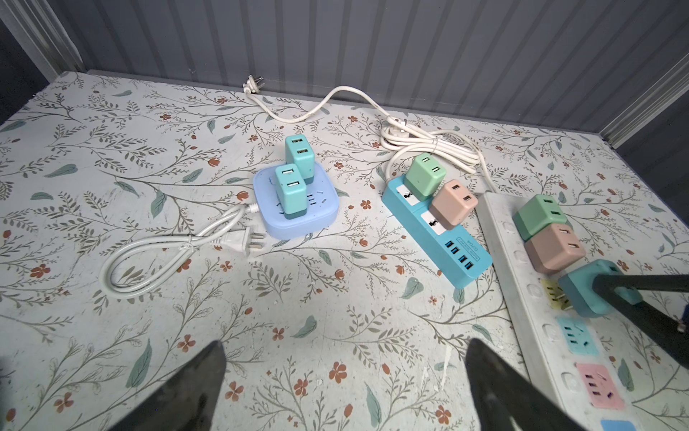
### Printed on a clear overhead transparency and flipped over, which side of the teal plug near (290, 186) would the blue power strip near (463, 259) show up on, left or right?
left

### Suppose each object is pasted where the other one was. Is the teal plug near (290, 186) now to the right or left of the blue power strip near (463, 259)?
right

